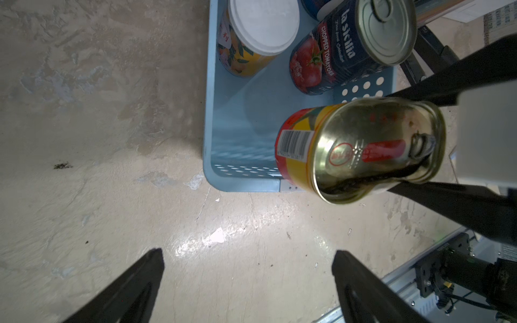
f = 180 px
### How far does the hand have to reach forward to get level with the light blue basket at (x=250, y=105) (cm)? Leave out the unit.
16.9

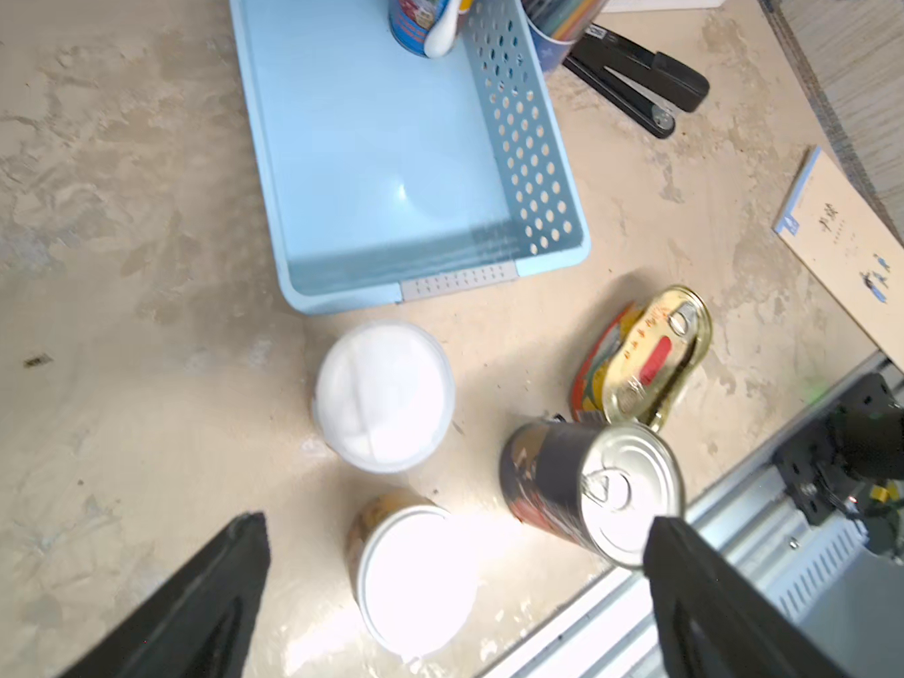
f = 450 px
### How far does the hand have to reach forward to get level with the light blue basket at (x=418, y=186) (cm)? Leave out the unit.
30.5

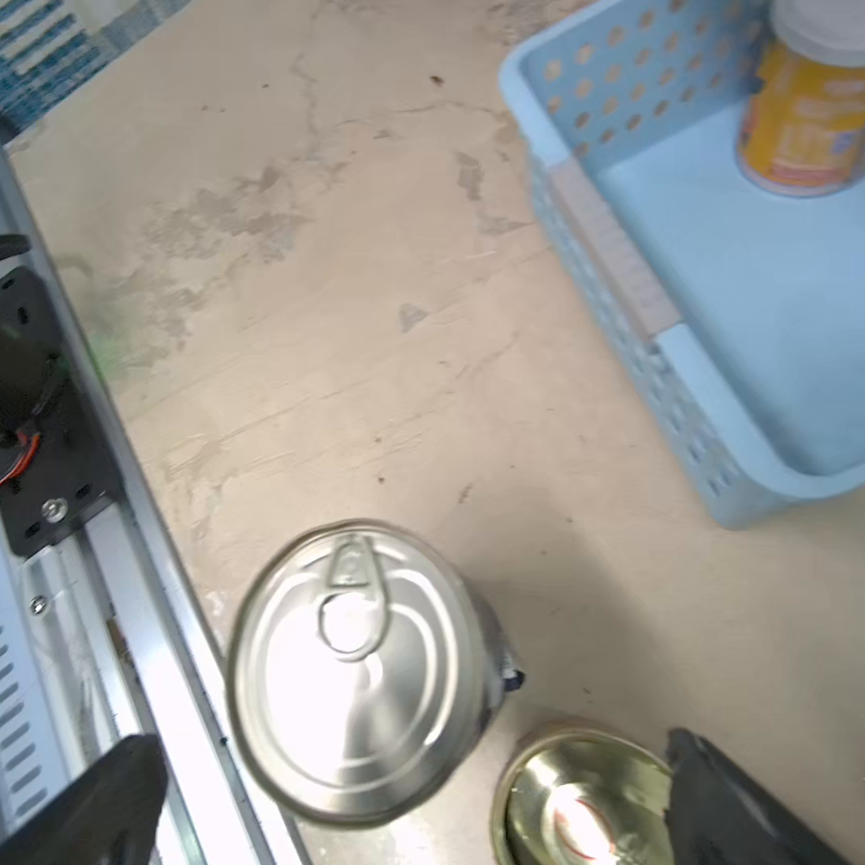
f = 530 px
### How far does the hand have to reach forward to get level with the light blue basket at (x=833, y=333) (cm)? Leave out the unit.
18.7

